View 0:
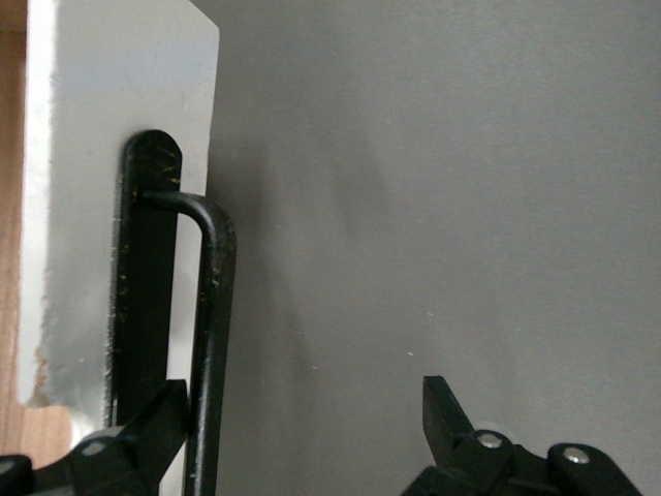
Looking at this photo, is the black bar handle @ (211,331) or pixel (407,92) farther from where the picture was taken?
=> pixel (407,92)
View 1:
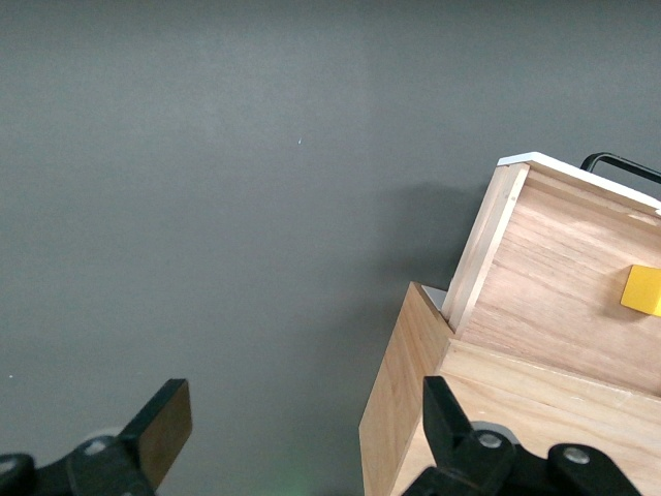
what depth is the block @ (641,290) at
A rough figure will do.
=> 443 millimetres
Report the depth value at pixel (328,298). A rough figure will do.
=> 594 millimetres
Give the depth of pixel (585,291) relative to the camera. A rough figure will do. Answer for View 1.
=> 461 millimetres
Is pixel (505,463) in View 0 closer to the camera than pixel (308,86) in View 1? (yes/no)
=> yes
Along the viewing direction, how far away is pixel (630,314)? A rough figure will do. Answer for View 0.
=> 252 millimetres
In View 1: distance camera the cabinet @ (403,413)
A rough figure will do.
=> 450 millimetres
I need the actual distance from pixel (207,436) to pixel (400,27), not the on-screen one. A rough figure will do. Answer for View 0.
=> 267 millimetres
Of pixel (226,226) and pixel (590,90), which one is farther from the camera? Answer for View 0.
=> pixel (590,90)
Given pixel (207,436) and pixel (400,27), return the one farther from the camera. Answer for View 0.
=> pixel (400,27)
